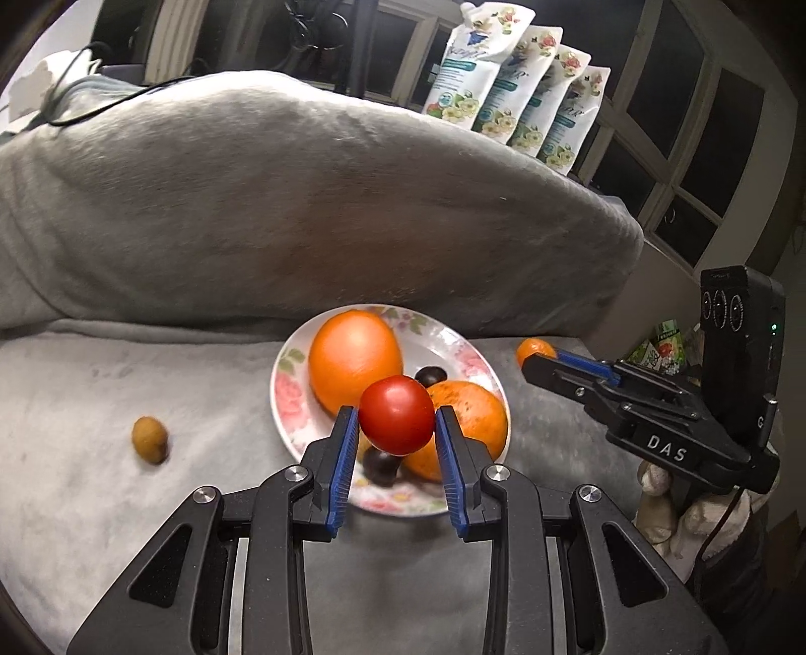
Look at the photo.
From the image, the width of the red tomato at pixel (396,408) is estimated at 2.9 cm.
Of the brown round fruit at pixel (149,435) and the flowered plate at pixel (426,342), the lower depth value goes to the brown round fruit.
